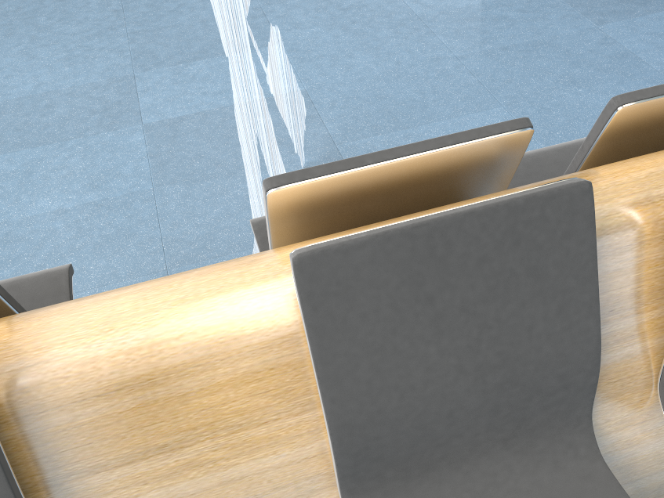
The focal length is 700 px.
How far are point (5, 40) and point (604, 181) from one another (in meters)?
3.58

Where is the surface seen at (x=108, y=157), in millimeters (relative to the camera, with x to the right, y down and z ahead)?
(-919, -375, 2885)

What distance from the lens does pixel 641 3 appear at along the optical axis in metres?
3.54

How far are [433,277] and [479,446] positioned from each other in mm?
373

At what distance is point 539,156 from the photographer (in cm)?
195

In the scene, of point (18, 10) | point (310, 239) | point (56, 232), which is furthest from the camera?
point (18, 10)

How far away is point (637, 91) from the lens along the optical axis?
1262 millimetres

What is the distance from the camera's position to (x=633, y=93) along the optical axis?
126 centimetres

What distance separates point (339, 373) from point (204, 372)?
0.71ft

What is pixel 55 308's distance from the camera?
113cm

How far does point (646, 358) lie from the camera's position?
132 centimetres

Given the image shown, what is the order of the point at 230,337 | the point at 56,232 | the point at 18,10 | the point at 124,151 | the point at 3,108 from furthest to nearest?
the point at 18,10, the point at 3,108, the point at 124,151, the point at 56,232, the point at 230,337

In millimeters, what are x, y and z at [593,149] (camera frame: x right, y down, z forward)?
(514, -195, 1362)

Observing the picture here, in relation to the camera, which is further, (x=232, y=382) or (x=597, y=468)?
(x=597, y=468)

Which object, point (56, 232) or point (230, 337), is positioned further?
point (56, 232)

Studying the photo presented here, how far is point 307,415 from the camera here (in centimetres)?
118

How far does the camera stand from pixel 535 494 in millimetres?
1243

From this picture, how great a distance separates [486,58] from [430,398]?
2.46 metres

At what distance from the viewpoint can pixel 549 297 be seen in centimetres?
113

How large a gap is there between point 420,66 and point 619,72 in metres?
0.88

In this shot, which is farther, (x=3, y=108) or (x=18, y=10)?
(x=18, y=10)

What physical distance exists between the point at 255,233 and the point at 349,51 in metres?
1.87

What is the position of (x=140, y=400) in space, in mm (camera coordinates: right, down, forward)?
(-302, 239, 1097)
